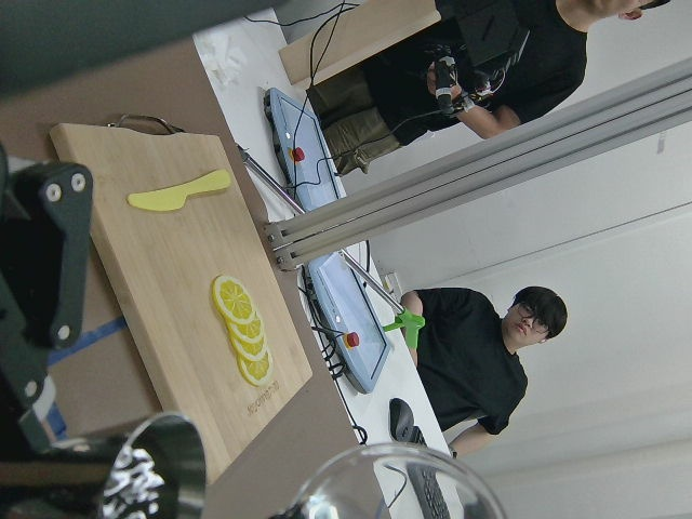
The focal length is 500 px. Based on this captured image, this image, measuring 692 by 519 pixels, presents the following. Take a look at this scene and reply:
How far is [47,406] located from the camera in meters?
0.158

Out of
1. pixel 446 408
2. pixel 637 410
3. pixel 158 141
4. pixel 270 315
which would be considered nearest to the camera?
pixel 158 141

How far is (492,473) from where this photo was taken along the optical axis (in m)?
2.453

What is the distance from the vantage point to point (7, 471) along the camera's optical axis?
0.146m

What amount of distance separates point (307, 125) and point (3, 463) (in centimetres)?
111.5

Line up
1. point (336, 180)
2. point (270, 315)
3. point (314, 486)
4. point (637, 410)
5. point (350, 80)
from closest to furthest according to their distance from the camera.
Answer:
point (314, 486), point (270, 315), point (336, 180), point (350, 80), point (637, 410)

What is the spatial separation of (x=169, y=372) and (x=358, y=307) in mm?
709

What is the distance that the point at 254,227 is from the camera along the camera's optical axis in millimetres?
635

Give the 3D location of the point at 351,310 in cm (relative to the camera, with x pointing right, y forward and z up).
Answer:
(1.0, 107.9, -11.5)

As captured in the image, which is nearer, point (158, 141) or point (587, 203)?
point (158, 141)

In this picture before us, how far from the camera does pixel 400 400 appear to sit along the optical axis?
1.185 meters

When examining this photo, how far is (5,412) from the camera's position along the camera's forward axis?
0.145 meters

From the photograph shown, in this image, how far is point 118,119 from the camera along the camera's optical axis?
499mm

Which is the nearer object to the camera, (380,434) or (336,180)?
(380,434)

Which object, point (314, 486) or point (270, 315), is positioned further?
point (270, 315)

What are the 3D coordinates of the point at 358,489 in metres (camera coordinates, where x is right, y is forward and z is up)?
(0.005, 0.246, -0.114)

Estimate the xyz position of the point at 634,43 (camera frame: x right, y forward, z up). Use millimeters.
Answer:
(1218, 2114, 909)

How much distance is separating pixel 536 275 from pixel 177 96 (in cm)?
222.6

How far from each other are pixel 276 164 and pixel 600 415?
2.237 m

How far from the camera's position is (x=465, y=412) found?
186.8cm

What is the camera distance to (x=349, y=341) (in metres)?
0.981

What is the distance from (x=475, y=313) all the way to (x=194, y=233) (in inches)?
59.62

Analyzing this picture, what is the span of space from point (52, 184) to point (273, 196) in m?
0.839
